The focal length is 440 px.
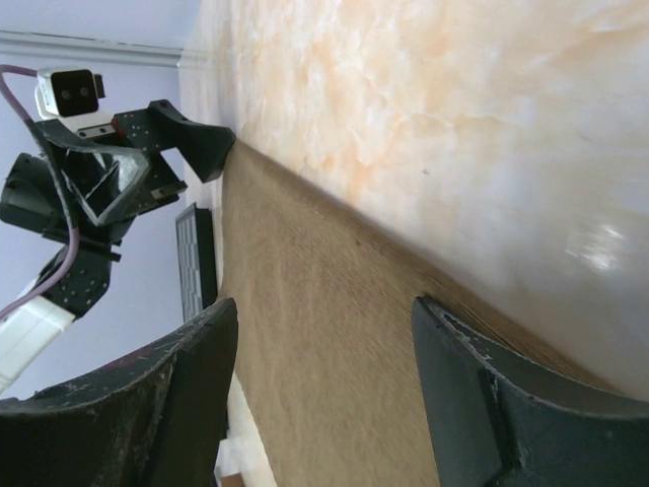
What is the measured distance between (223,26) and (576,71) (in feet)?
1.307

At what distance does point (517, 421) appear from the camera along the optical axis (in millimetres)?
66

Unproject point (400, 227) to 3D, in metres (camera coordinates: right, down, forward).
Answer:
(0.028, -0.006, 0.160)

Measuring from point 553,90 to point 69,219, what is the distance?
0.458 meters

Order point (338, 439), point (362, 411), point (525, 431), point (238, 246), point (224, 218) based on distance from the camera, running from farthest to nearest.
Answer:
point (224, 218) → point (238, 246) → point (338, 439) → point (362, 411) → point (525, 431)

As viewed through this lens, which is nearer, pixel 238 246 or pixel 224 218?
pixel 238 246

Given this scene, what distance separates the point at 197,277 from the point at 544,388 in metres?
0.540

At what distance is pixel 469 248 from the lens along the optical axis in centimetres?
12.6

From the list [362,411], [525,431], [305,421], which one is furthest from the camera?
[305,421]

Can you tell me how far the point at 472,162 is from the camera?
123 mm

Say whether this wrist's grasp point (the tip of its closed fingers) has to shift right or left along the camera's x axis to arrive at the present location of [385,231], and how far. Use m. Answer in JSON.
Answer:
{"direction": "right", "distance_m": 0.023}

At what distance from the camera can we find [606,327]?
0.089 metres

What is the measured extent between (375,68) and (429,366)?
111 mm

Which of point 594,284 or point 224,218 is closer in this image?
point 594,284

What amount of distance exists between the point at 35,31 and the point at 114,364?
883mm

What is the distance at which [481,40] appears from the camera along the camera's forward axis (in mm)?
116

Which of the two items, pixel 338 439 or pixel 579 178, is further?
pixel 338 439

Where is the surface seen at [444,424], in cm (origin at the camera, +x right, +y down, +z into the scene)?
(3.0, 4.6, 10.9)

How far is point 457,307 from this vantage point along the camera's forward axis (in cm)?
13.2

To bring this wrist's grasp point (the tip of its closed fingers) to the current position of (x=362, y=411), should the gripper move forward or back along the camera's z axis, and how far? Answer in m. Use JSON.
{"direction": "forward", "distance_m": 0.050}

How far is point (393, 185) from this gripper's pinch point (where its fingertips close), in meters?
0.051

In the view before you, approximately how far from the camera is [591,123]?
0.089 m

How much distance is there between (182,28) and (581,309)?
0.772m

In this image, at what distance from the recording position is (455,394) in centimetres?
9.8

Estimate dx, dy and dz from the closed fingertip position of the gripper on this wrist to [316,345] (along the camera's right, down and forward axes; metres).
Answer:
(-0.005, 0.036, 0.099)

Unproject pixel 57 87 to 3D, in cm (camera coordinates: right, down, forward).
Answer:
(-24.8, -14.5, 41.2)

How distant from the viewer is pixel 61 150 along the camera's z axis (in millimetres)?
374
